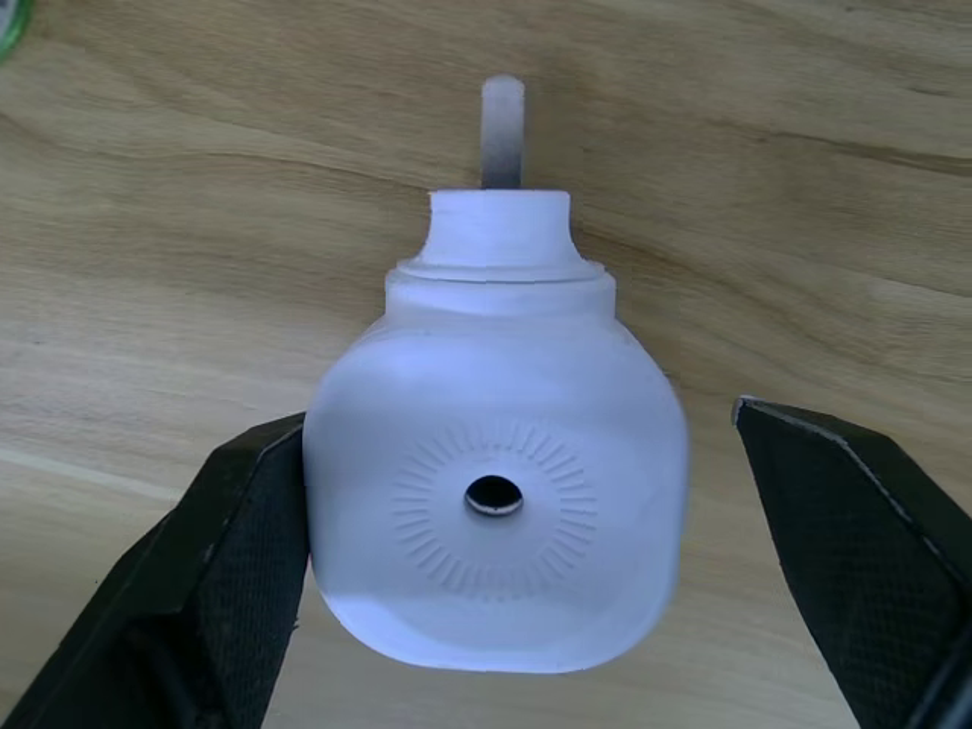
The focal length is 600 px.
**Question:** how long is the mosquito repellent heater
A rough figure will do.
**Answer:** 9 cm.

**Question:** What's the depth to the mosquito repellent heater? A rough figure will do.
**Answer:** 9 cm.

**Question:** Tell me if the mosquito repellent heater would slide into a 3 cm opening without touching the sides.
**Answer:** No.

